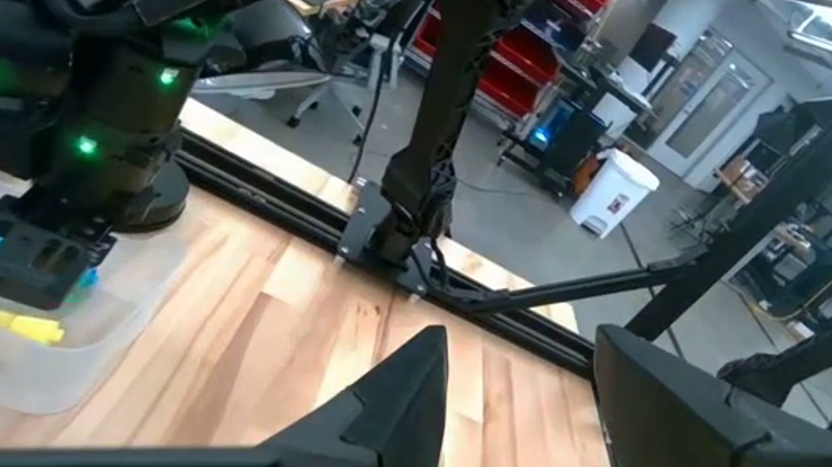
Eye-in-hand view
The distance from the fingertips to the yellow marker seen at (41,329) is 41.4 cm.
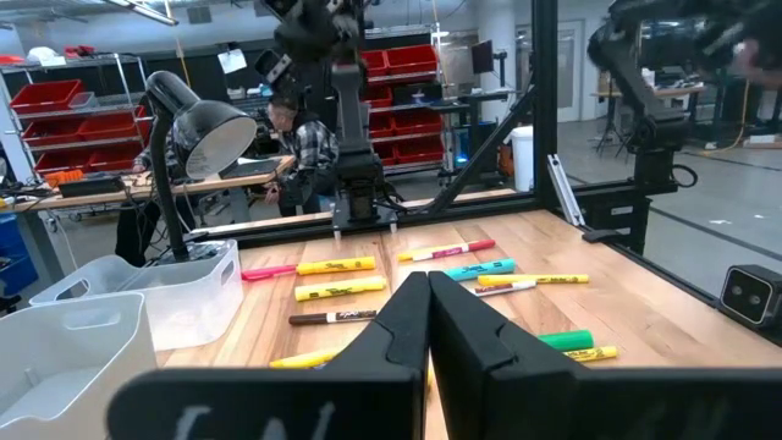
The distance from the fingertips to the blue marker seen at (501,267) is 44.9 cm.
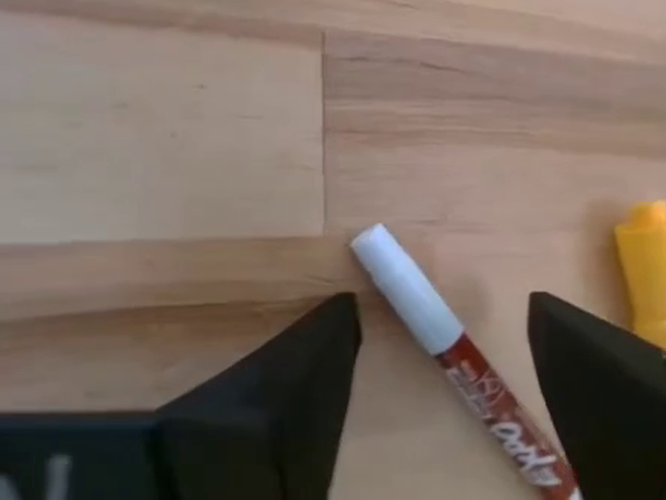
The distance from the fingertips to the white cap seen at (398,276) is 2.4 cm.
